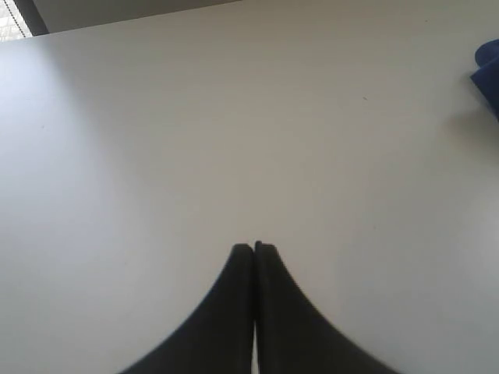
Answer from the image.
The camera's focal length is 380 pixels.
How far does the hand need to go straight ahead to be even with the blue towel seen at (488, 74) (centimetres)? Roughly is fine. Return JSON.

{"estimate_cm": 24}

